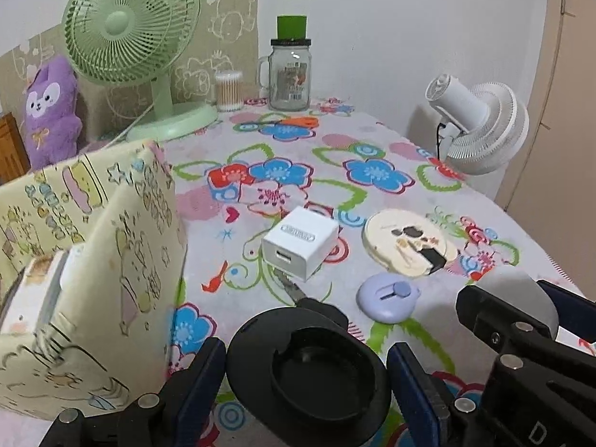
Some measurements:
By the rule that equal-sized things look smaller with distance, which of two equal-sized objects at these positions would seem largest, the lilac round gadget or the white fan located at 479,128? The lilac round gadget.
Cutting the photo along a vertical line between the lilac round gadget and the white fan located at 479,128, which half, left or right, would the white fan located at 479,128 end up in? Right.
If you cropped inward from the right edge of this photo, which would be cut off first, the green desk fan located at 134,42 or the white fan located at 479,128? The white fan.
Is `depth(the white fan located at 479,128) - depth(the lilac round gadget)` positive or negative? Positive.
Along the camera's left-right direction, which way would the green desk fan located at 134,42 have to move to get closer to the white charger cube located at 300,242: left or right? Right.
